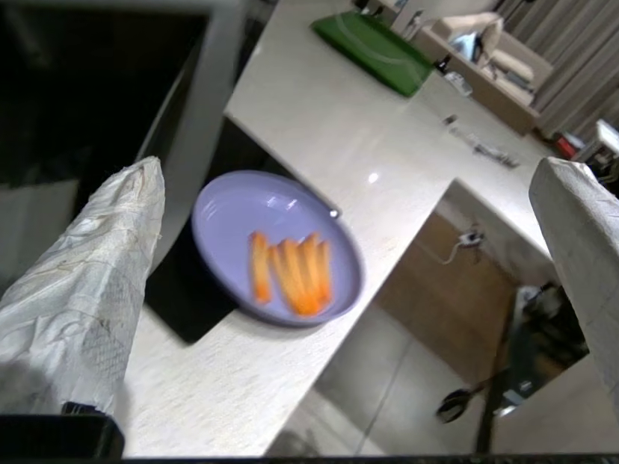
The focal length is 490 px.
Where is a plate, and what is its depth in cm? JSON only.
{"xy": [250, 201], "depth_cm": 55.2}
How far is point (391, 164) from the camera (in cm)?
85.0
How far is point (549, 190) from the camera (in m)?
0.11
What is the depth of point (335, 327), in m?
0.50
